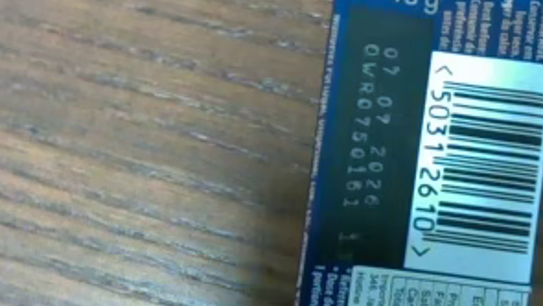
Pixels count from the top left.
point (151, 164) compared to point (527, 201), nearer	point (527, 201)
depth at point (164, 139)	107 mm
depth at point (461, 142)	80 mm
